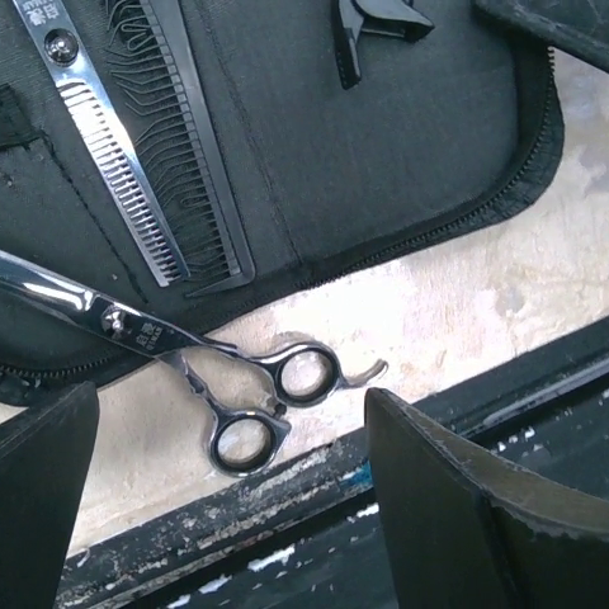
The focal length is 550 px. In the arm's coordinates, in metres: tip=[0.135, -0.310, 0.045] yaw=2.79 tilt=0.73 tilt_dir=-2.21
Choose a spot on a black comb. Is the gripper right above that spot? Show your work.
Black comb: pixel (154, 70)
Spot straight below the gripper: (205, 365)
Error right in the picture ≈ -0.016 m
Error up in the picture ≈ 0.090 m
Picture right, in the arm's axes = (cos(yaw), sin(yaw)) = (cos(2.79), sin(2.79)) = (-0.939, 0.344)
Picture up, in the arm's axes = (-sin(yaw), cos(yaw)) = (-0.344, -0.939)
Move = error right * picture right + error up * picture up = -0.016 * (-0.939, 0.344) + 0.090 * (-0.344, -0.939) = (-0.016, -0.090) m
Goal = tip + move = (0.135, -0.310) + (-0.016, -0.090) = (0.119, -0.400) m
Distance to move = sqrt((-0.016)^2 + (-0.090)^2) = 0.091 m
Lined up (within 0.02 m)? 0.091 >= 0.02, so no
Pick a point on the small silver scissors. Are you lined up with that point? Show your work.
Small silver scissors: pixel (57, 294)
Spot straight below the gripper: (205, 365)
Error right in the picture ≈ -0.044 m
Error up in the picture ≈ 0.027 m
Picture right, in the arm's axes = (cos(yaw), sin(yaw)) = (cos(2.79), sin(2.79)) = (-0.939, 0.344)
Picture up, in the arm's axes = (-sin(yaw), cos(yaw)) = (-0.344, -0.939)
Move = error right * picture right + error up * picture up = -0.044 * (-0.939, 0.344) + 0.027 * (-0.344, -0.939) = (0.032, -0.040) m
Goal = tip + move = (0.135, -0.310) + (0.032, -0.040) = (0.167, -0.350) m
Distance to move = sqrt(0.032^2 + (-0.040)^2) = 0.051 m
Lined up (within 0.02 m)? 0.051 >= 0.02, so no
